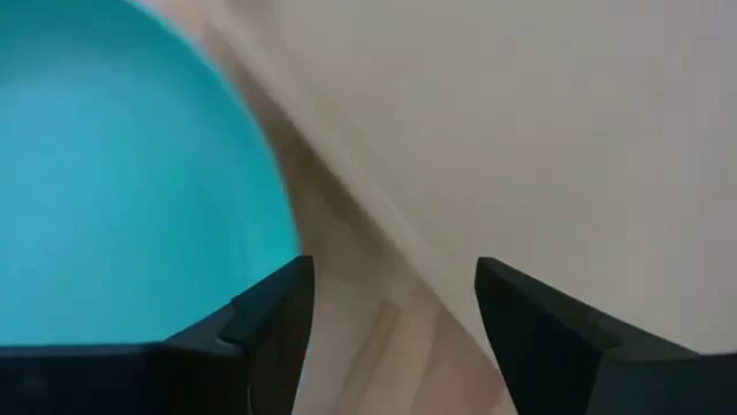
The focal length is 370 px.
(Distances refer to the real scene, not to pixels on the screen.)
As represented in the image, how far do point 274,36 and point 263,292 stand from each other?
5.64 inches

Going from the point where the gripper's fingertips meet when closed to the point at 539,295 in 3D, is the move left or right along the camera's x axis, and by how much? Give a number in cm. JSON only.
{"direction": "right", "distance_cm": 2.6}

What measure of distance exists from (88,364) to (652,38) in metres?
0.23

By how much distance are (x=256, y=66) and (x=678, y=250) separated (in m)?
0.23

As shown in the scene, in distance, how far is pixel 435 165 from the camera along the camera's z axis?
0.18 meters

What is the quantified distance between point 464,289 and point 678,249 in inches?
4.21

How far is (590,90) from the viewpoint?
175 millimetres

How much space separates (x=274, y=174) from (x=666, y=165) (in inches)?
7.35

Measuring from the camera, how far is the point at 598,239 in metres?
0.18

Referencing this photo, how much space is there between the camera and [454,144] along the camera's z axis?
17.8cm

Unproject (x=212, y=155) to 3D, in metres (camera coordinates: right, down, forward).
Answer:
(-0.076, -0.027, 0.179)

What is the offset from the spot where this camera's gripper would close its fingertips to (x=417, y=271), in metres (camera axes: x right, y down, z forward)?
(0.013, 0.011, 0.074)

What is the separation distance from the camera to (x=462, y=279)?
0.581 ft

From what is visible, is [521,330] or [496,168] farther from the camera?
[496,168]

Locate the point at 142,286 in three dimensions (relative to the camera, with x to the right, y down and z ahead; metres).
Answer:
(-0.113, 0.037, 0.183)

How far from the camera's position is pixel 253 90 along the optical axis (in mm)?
184

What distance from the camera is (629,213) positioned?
0.18 metres

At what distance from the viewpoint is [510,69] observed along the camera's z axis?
176 mm

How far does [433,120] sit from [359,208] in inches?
2.17

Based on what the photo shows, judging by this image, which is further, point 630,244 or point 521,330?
point 630,244

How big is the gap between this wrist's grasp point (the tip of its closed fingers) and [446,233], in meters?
0.07

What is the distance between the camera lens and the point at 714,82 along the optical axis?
174mm

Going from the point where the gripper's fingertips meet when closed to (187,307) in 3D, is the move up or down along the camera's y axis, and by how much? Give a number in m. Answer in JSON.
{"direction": "down", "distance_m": 0.028}

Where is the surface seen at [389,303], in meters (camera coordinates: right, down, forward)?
(0.009, 0.047, 0.190)
